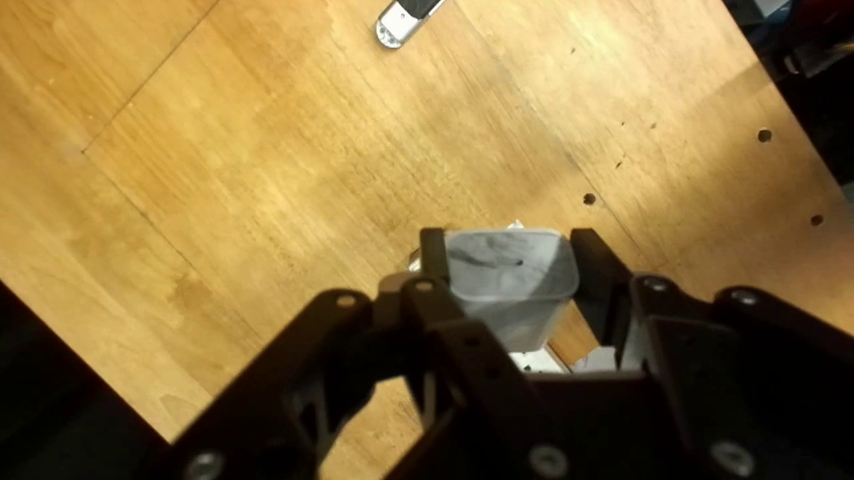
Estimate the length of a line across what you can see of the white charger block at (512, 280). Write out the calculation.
True size ~ 4.2 cm
Endpoints: (511, 228), (515, 351)
Apparent size = sqrt((515 - 511)**2 + (351 - 228)**2) = 123 px
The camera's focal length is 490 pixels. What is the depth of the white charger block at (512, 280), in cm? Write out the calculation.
Depth = focal length * true size / apparent size = 490 * 4.2 / 123 = 16.7 cm
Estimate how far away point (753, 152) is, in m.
0.372
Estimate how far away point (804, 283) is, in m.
0.392
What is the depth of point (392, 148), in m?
0.391
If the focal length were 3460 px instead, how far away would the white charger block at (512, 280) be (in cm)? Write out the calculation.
Depth = focal length * true size / apparent size = 3460 * 4.2 / 123 = 118.1 cm
